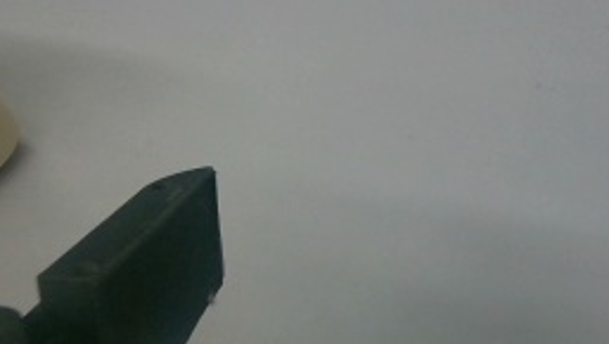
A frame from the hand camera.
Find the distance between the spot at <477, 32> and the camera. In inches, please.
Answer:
approx. 8.9 inches
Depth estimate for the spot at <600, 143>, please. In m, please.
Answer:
approx. 0.179 meters
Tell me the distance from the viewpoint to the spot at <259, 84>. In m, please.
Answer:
approx. 0.233 meters
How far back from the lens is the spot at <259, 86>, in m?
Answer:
approx. 0.233 meters
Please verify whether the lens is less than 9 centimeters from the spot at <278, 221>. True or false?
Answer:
false
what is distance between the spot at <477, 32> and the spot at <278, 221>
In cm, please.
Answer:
approx. 12.6 centimeters
